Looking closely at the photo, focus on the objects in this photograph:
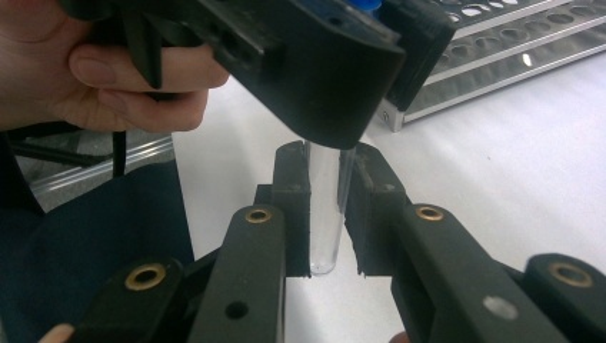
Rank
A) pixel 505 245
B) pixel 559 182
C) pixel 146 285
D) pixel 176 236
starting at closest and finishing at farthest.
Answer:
pixel 146 285 < pixel 505 245 < pixel 559 182 < pixel 176 236

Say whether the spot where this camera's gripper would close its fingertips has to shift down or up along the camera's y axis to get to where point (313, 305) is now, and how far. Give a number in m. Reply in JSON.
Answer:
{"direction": "down", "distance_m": 0.066}

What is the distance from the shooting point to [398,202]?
0.08m

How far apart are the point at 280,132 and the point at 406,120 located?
4.01 inches

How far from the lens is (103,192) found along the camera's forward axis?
283 millimetres

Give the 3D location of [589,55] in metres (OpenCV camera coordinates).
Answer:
(0.252, -0.102, 0.272)

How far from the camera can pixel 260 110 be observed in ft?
0.93

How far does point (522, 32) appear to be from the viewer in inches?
9.32

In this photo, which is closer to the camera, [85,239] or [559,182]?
[559,182]

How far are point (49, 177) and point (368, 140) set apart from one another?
143.0 centimetres

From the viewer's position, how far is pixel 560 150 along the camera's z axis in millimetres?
216

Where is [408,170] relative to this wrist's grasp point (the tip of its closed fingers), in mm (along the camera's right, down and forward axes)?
(66, -7, 108)

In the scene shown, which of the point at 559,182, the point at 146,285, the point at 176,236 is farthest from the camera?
the point at 176,236

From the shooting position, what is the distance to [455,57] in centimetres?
22.6

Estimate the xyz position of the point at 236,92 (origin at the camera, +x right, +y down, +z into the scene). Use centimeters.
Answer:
(-6.5, -7.8, 30.8)

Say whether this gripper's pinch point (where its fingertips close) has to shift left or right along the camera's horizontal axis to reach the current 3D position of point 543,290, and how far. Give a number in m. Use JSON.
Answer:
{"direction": "right", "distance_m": 0.035}

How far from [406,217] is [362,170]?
19 millimetres

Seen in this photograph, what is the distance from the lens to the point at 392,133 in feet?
0.81

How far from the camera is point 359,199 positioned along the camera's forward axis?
0.09 m

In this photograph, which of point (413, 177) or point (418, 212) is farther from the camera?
point (413, 177)

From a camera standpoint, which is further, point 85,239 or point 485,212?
point 85,239

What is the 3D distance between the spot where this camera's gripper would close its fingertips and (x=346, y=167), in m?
0.03

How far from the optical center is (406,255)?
7.5cm

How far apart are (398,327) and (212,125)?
21.6 cm

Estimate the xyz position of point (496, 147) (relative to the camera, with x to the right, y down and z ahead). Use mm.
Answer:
(141, -17, 224)

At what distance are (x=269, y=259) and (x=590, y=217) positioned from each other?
21.4 centimetres

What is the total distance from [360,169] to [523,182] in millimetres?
173
